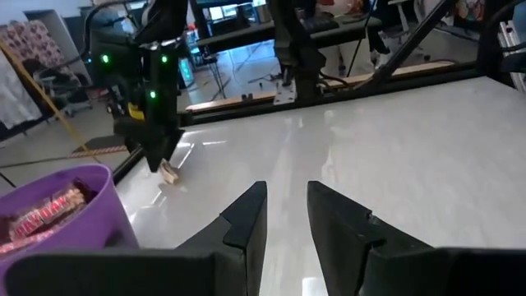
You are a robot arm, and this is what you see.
On which side, left or right, of the fingers is the purple bucket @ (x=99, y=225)? Pretty sure it's left.
Forward distance along the approach axis, fingertips to the purple bucket? Still 3.9 in.
To get the purple bucket straight ahead of the gripper, up or down in its camera view? The gripper should go down.
